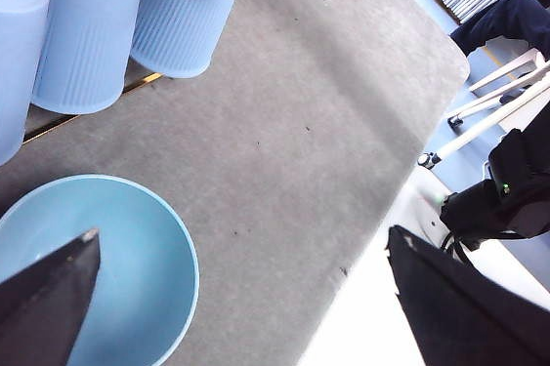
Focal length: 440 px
How far are the pincers' tips from the bowl at pixel x=184, y=242?
The gap between the jaw tips and the bowl at pixel x=184, y=242 is about 6.9 inches.
